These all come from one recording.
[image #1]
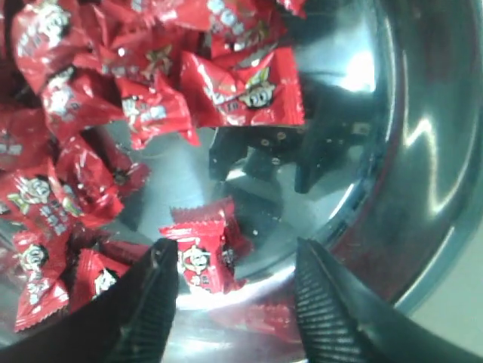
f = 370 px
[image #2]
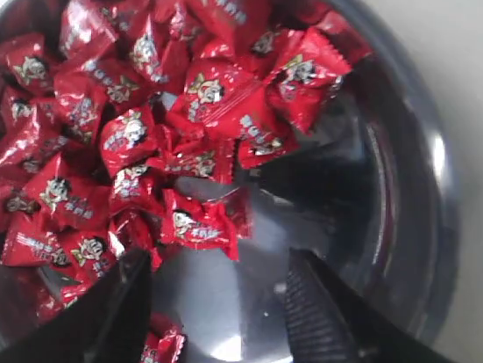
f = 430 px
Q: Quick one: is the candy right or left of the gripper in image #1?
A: Left.
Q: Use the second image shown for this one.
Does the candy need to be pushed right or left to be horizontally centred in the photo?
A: Right.
